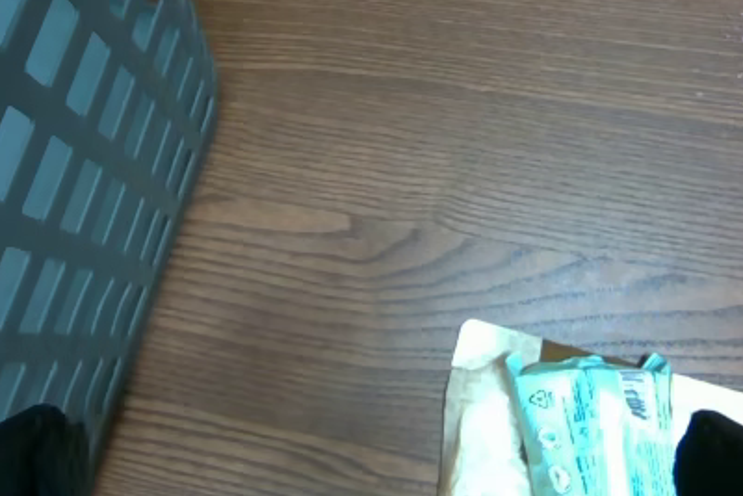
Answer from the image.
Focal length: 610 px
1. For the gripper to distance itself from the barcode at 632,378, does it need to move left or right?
Left.
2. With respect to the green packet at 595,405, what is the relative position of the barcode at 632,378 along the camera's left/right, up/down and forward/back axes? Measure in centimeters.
Right by 2.2 centimeters, then up by 1.1 centimeters, then forward by 0.9 centimeters.
